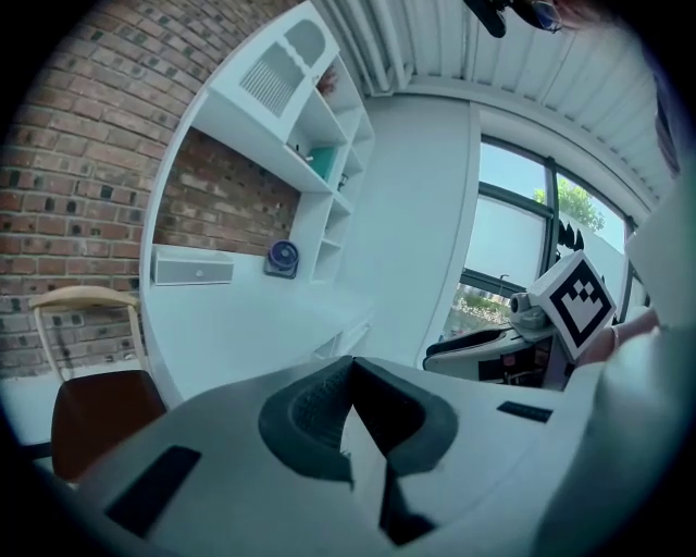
which is deeper the surface at (396, 280) or the surface at (281, 306)
Answer:
the surface at (396, 280)
What distance separates the surface at (301, 245) from the camera?
Answer:
86.4 cm
Range to the surface at (417, 207)?
Answer:
102.7 cm
So is the surface at (252, 269) further from the camera than 40 cm, would you say?
Answer:
yes
Figure out whether the surface at (259, 206) or the surface at (305, 165) is nearer the camera.
Answer:
the surface at (305, 165)
Give an estimate of the distance between the surface at (396, 280) and the surface at (252, 269).
Answer:
85.8 cm
